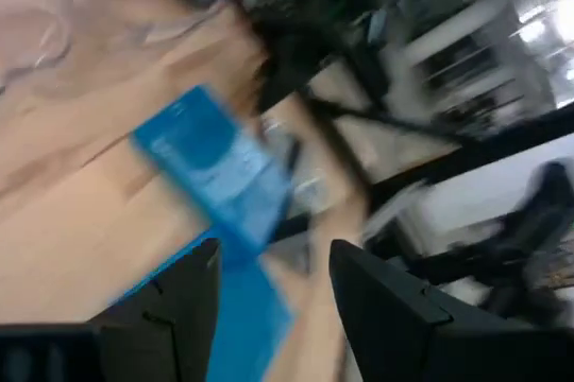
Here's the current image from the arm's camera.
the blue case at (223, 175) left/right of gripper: Left
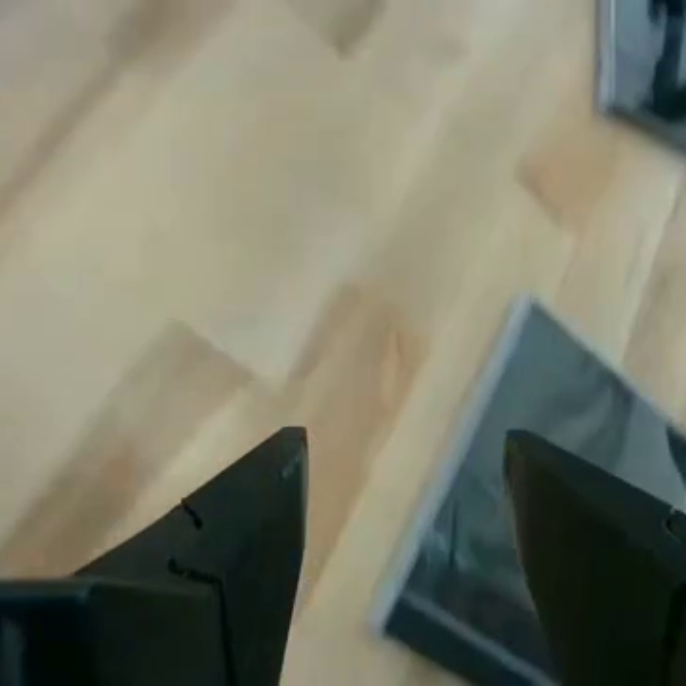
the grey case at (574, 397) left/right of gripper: Right
